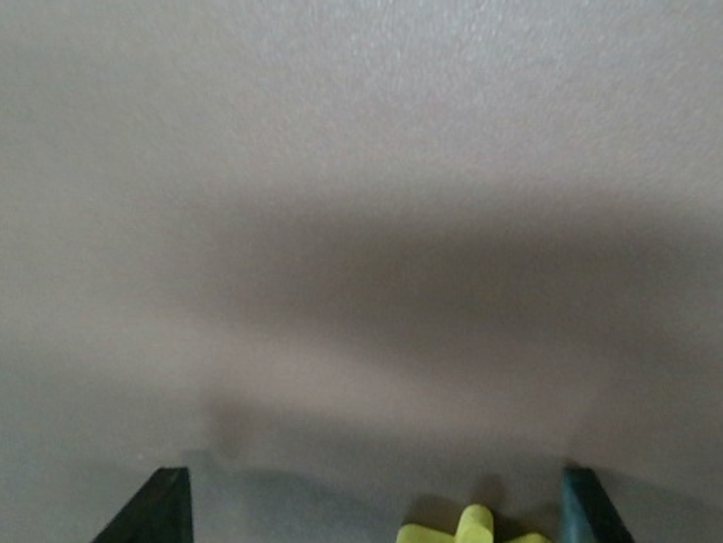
(1) Is the point at (400, 189) more than 2 inches from where the picture was taken? Write 1 for yes and 0 for no.
Solution: 1
(2) how far between the point at (400, 189) and the point at (153, 182)
Solution: 2.2 inches
(3) How far is the point at (5, 532) from where the picture was taken?
Solution: 7.0 inches
(4) What depth would a depth sensor at the camera report for the point at (463, 145)?
Solution: 5.2 inches
(5) How far is it from the point at (274, 307) over to the point at (463, 145)?
Solution: 2.2 inches
(6) Between the point at (395, 168) and the point at (5, 532), what's the distance?
Solution: 5.5 inches
(7) Along the viewing direction, how far away is the point at (564, 501)?
Solution: 5.5 inches
